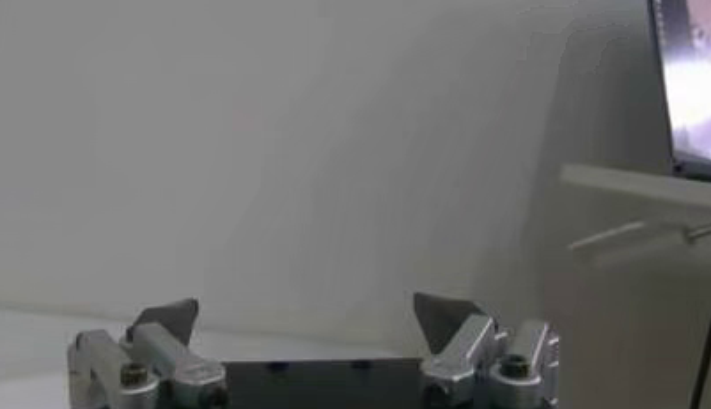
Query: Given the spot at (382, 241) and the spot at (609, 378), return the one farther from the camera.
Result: spot at (609, 378)
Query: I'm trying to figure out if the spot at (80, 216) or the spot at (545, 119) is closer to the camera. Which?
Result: spot at (80, 216)
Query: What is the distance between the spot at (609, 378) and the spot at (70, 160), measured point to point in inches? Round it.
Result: 25
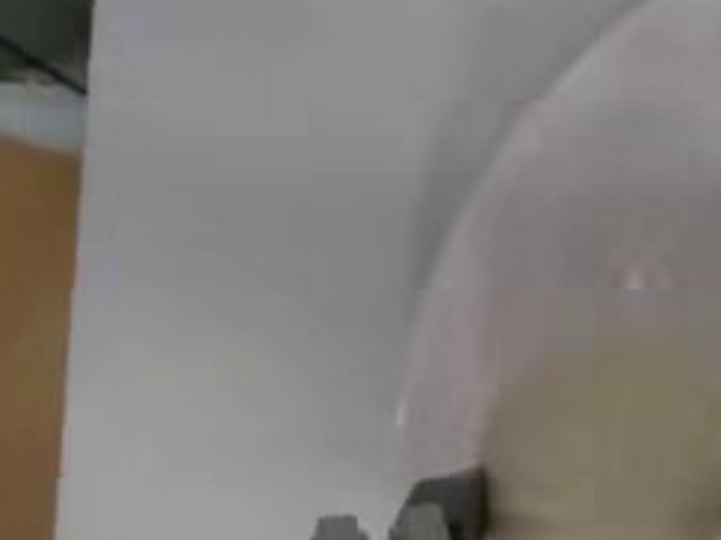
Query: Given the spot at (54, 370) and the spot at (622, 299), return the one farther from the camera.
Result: spot at (54, 370)
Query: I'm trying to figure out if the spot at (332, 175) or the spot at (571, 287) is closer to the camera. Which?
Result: spot at (571, 287)
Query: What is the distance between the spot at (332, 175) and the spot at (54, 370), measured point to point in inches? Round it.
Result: 39
